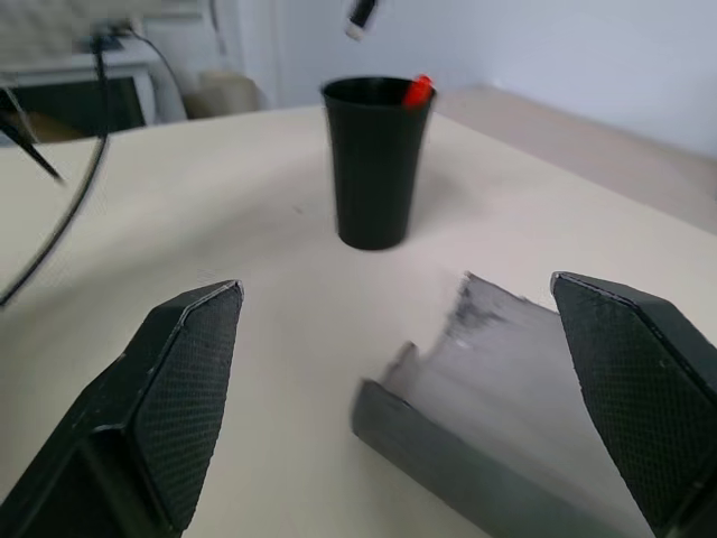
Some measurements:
The distance from the camera to the spot at <210, 454> is 8 cm.
The spot at <682, 438> and the spot at <334, 425> sit about 17 cm from each other.
In this image, the depth of the spot at <398, 381> is roughly 23 cm.
The distance from the camera to the spot at <334, 425> comes out to 21 cm.
Comparing the spot at <413, 132> with the spot at <682, 438>, the nearer to the camera is the spot at <682, 438>.
Straight-line distance, the spot at <178, 380> to the spot at <413, 132>: 26 cm.
